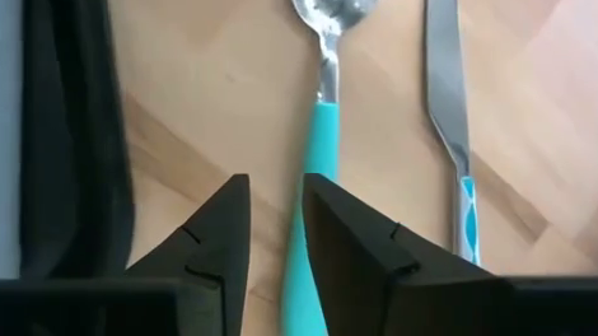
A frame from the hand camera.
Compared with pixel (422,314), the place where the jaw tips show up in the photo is higher.
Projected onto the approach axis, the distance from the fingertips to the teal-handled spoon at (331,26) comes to 0.081m.
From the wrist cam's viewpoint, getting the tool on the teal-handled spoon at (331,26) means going up.
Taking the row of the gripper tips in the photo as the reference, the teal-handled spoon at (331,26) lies above it.
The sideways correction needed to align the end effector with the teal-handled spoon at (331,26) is 0.025m to the right.
